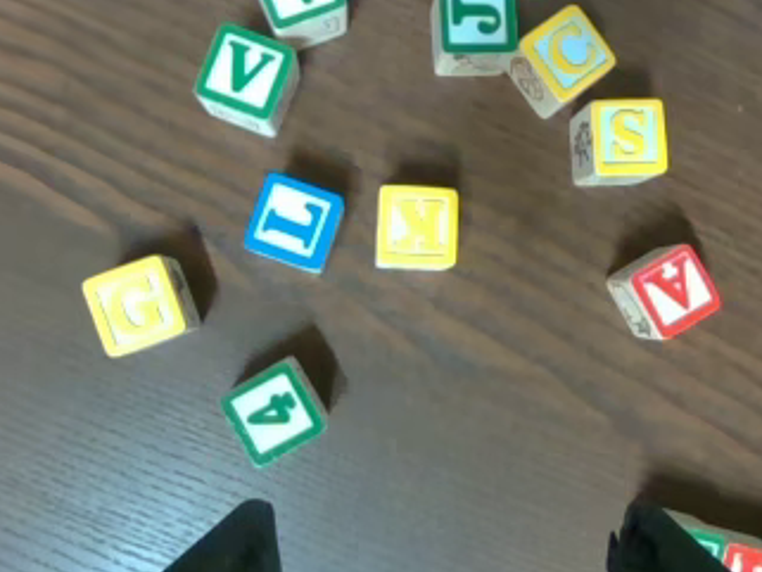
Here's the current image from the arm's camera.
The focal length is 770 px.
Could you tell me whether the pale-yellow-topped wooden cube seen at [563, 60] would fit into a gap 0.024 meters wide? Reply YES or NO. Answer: NO.
